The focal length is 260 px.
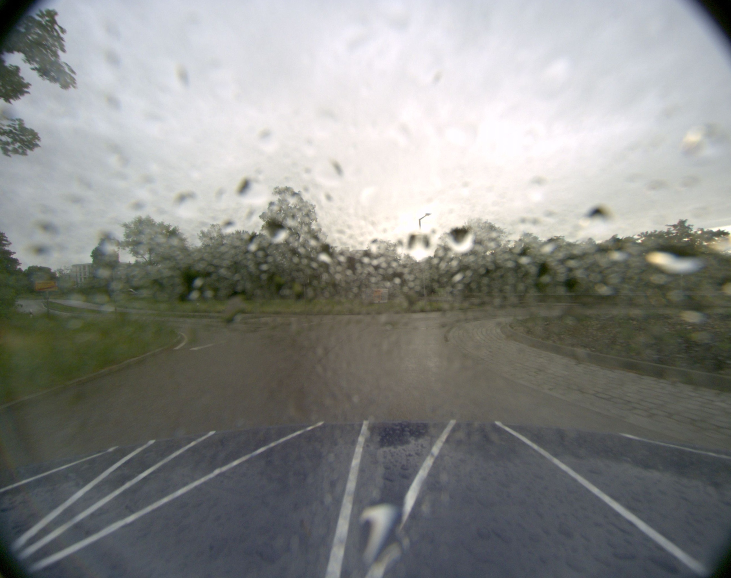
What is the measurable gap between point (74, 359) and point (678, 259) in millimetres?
39098

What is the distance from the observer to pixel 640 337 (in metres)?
6.66

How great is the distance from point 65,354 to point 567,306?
98.7ft

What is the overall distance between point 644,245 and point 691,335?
2979 centimetres

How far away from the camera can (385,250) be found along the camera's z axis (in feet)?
209

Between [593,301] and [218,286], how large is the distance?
5864cm

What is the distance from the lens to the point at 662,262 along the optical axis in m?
24.7

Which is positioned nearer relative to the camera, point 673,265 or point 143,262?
point 673,265

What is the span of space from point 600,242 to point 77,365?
47.1 m

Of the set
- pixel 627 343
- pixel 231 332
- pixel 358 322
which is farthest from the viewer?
pixel 358 322

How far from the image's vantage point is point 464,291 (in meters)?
50.3

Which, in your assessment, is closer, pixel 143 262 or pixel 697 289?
pixel 697 289

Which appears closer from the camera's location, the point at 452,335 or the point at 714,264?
the point at 452,335

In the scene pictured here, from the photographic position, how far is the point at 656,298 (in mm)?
24509

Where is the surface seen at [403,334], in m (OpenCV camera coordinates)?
(1.52, 1.73, 10.58)

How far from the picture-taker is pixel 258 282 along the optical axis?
54.9 m

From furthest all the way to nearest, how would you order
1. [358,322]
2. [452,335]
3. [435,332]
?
[358,322]
[435,332]
[452,335]

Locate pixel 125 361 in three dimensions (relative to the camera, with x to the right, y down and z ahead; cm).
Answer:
(-565, 162, 601)

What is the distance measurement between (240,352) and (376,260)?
58.9 m

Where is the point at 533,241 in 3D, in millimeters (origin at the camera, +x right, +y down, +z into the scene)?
(26549, -7958, 40863)

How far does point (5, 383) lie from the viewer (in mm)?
4145

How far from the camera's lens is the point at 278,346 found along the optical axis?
28.2 feet

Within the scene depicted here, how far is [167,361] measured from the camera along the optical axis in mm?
6764
